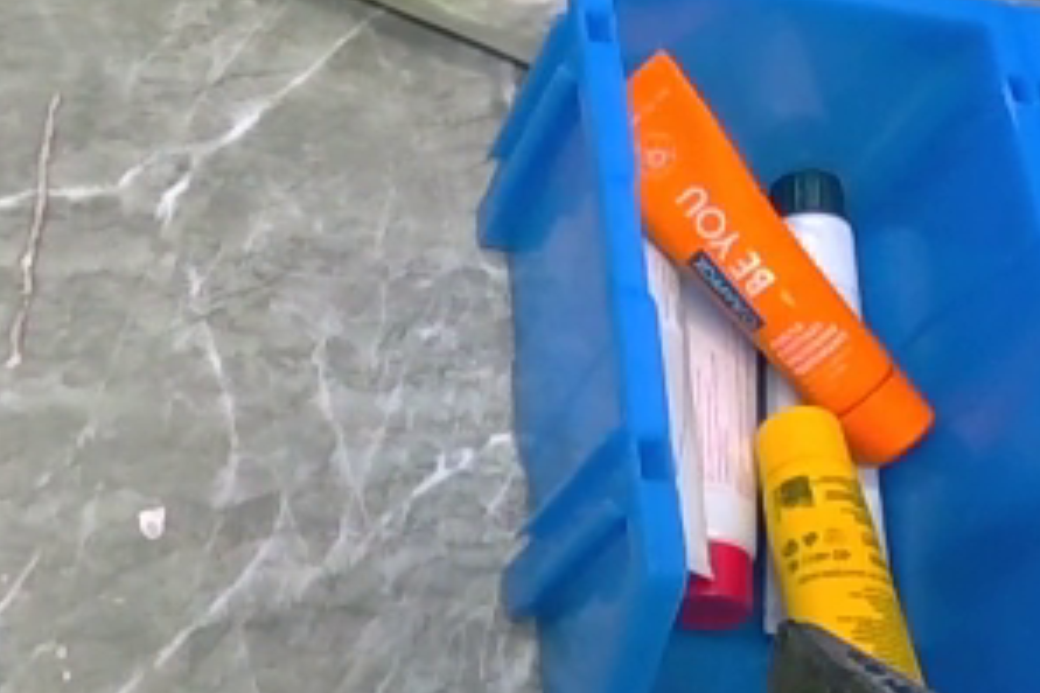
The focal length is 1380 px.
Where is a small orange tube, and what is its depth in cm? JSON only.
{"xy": [705, 211], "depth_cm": 44.2}
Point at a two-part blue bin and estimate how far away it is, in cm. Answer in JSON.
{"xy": [1010, 145], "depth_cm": 42.3}
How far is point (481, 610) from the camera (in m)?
0.435
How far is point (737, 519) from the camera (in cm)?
43.4
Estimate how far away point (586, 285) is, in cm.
40.0
